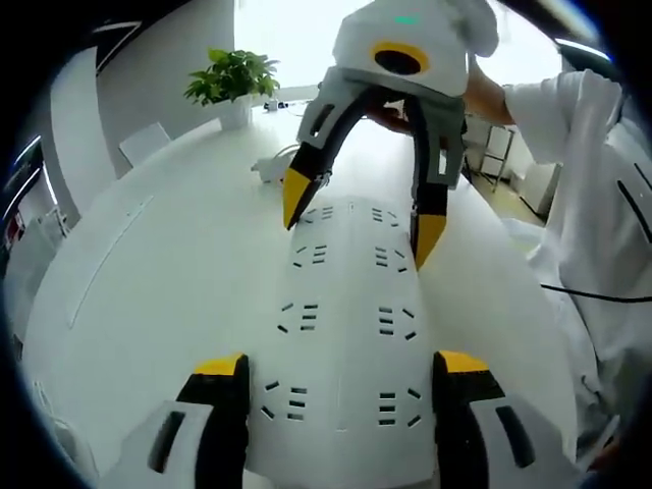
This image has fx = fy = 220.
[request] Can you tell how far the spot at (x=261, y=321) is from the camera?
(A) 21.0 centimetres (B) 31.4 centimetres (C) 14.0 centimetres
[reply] C
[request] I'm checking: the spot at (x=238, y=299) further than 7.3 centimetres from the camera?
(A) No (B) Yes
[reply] B
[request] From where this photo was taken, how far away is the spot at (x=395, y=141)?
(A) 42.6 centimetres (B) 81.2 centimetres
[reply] A
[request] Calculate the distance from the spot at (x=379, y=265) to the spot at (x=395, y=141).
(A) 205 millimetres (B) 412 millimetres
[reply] B
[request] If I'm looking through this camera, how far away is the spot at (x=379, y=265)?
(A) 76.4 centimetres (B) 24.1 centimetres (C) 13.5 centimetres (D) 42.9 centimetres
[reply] C
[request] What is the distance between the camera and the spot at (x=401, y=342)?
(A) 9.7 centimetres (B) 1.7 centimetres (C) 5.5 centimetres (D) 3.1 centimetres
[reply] A
